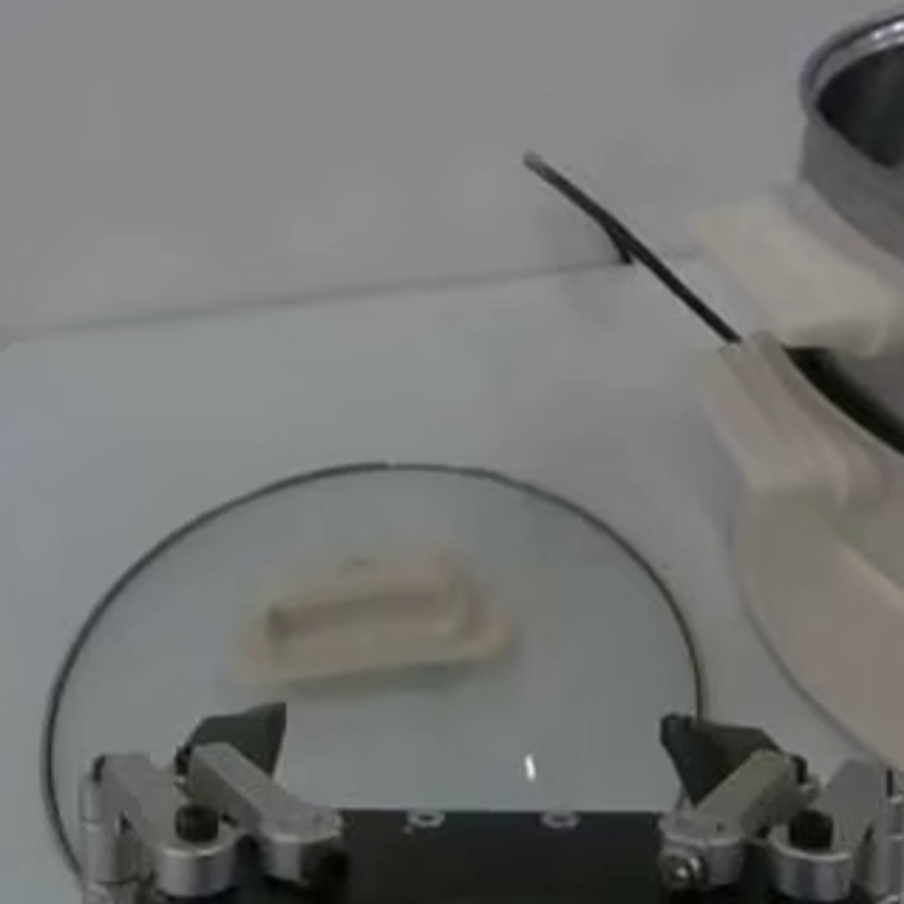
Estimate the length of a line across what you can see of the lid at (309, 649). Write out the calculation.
True size ~ 28.2 cm
Opposite edges: (63, 665), (683, 626)
Size in pixels = sqrt((683 - 63)**2 + (665 - 626)**2) = 621 px
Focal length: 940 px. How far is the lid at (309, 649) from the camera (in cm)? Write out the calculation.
Distance = focal length * true size / size in pixels = 940 * 28.2 / 621 = 42.7 cm
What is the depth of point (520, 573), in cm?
45.1
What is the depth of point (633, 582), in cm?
44.4
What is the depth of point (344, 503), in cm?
49.1
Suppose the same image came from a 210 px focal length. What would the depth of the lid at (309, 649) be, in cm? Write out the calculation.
Distance = focal length * true size / size in pixels = 210 * 28.2 / 621 = 9.5 cm
